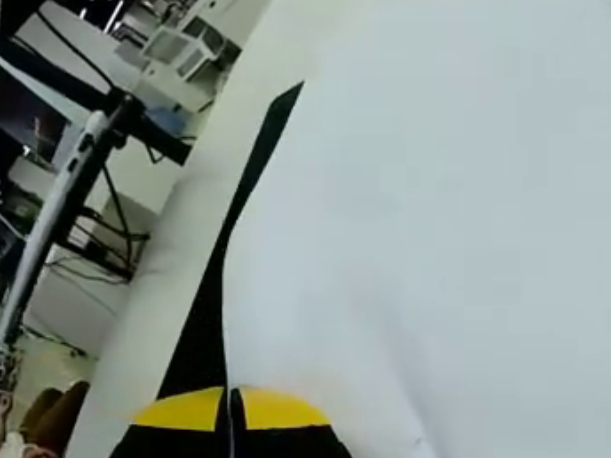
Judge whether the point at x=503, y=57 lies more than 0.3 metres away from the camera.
No
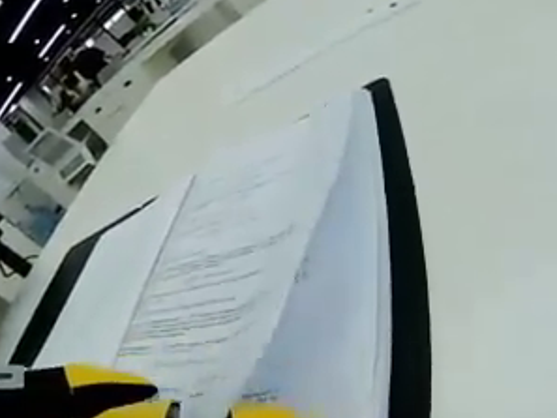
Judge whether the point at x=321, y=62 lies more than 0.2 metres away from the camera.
Yes
